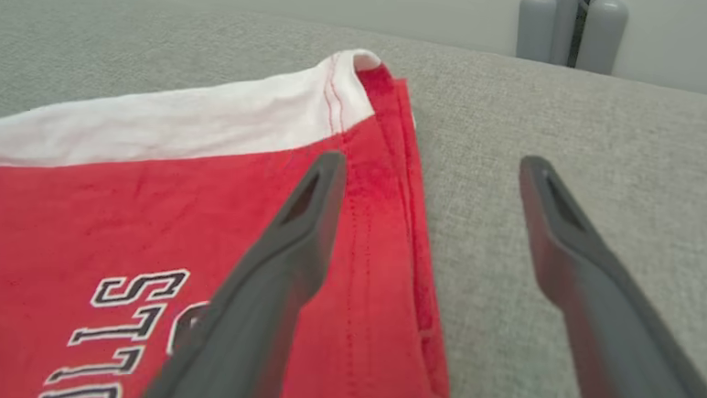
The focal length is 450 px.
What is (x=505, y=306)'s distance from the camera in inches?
5.40

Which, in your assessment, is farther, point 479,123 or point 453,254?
point 479,123

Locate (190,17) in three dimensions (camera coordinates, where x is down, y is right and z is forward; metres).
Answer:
(-0.116, -0.103, 0.296)

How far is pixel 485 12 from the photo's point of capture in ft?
1.464

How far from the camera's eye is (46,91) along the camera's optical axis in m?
0.254

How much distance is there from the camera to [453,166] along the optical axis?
0.173 m

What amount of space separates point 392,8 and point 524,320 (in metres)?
0.449

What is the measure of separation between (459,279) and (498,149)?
6.1 centimetres

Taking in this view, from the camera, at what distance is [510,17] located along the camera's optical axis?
1.431 feet

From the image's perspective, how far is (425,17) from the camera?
490 mm

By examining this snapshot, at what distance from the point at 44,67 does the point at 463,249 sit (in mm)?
257

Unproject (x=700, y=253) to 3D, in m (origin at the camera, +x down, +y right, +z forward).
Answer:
(0.020, 0.115, 0.134)

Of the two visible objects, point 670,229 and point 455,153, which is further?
point 455,153

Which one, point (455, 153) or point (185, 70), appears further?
point (185, 70)

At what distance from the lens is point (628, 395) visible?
0.195 feet

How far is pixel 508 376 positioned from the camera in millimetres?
126
